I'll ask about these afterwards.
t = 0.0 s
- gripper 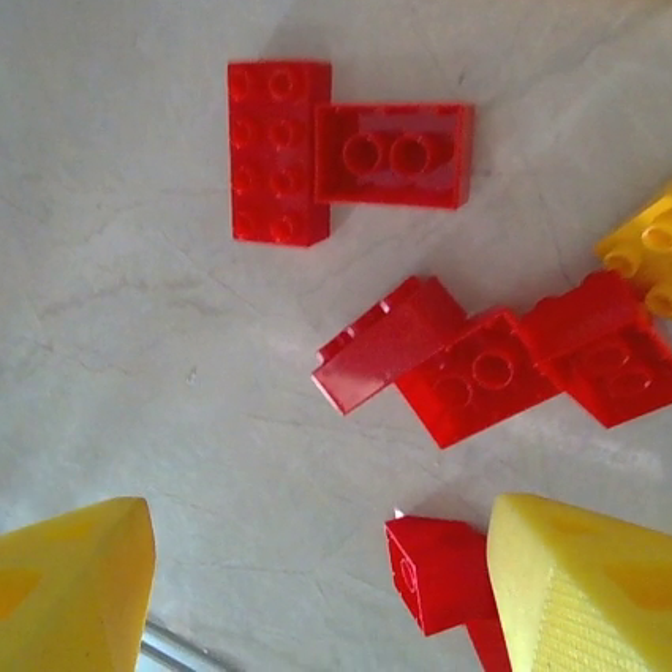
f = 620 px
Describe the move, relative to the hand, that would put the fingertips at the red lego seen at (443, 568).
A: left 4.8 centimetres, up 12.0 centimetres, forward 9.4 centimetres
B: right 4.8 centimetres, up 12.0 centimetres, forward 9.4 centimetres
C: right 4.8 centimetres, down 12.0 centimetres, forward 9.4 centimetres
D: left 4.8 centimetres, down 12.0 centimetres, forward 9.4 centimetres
C
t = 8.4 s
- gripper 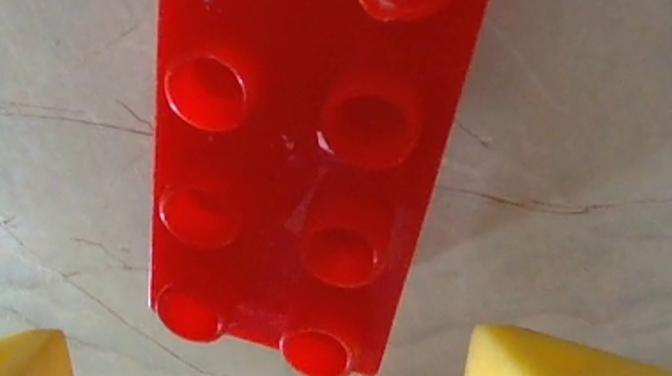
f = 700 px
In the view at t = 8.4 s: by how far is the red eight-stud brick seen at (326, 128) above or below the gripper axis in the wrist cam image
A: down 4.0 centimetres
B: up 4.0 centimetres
B
